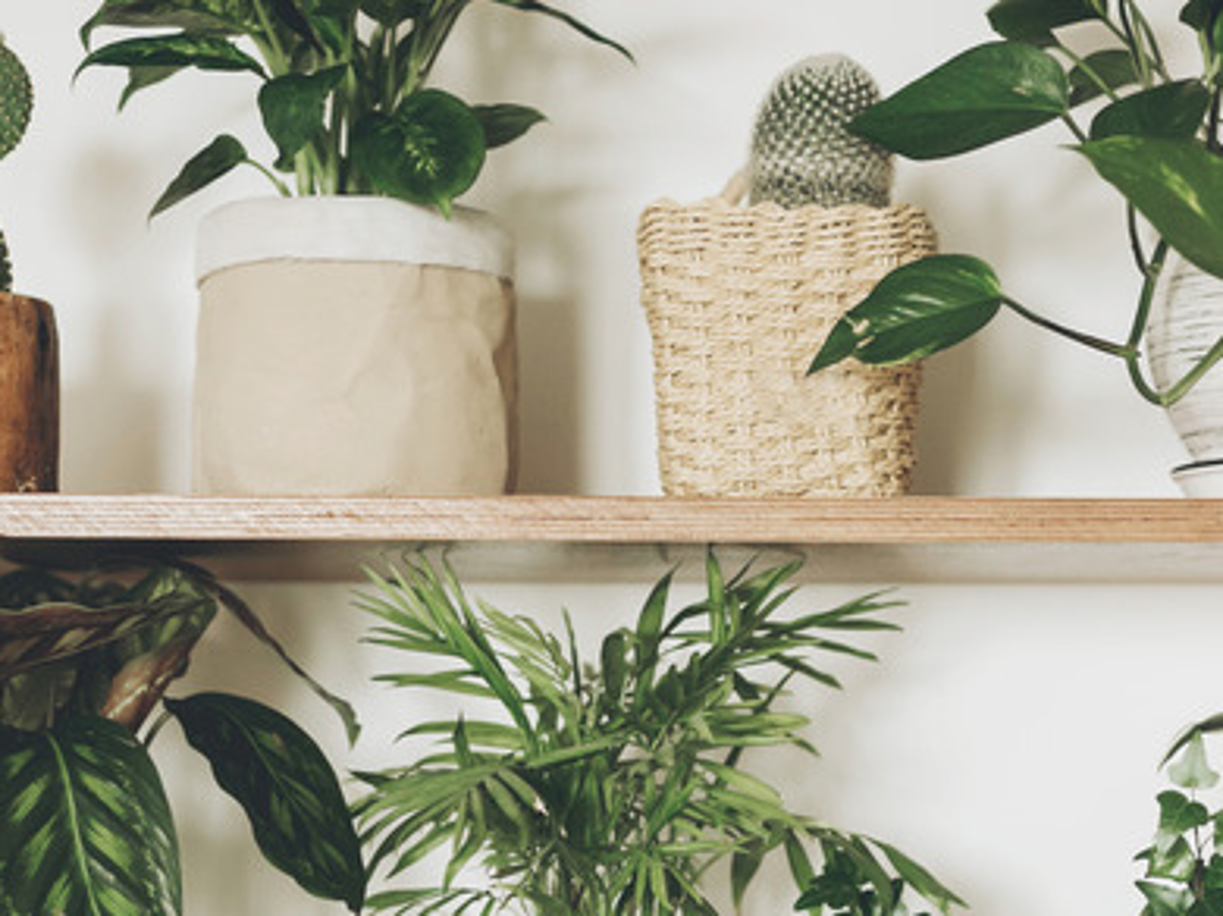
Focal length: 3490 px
Operator: How far would I have to move to get from the wooden shelf board at (835, 541) to the woven basket planter at (766, 346) in a straight line? Use a full sentence.
Robot: The distance separating the wooden shelf board at (835, 541) and the woven basket planter at (766, 346) is roughly 9 cm.
Operator: what depth is the wooden shelf board at (835, 541) at
Use a full sentence.
Robot: The wooden shelf board at (835, 541) lies at roughly 145 cm from the camera.
Operator: How wide is the woven basket planter, so I know how far to open the claw? Use a full sentence.
Robot: To grasp the woven basket planter, the gripper must open about 12 cm.
Operator: What depth would a depth sensor at the camera report for the woven basket planter? Use a full sentence.
Robot: The camera is separated from the woven basket planter by 148 cm.
